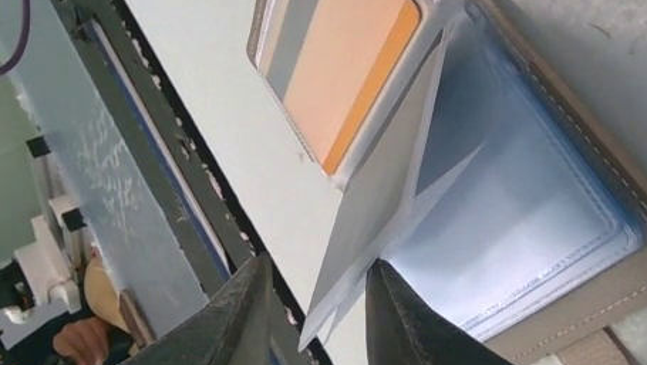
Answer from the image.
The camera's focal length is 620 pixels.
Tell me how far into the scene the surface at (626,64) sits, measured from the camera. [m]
0.127 metres.
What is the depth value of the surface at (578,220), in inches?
5.5 inches.
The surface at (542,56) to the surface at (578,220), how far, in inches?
1.5 inches.
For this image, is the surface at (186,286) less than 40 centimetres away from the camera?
No.
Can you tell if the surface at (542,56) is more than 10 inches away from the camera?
No.
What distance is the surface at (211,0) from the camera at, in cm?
27.6 centimetres.
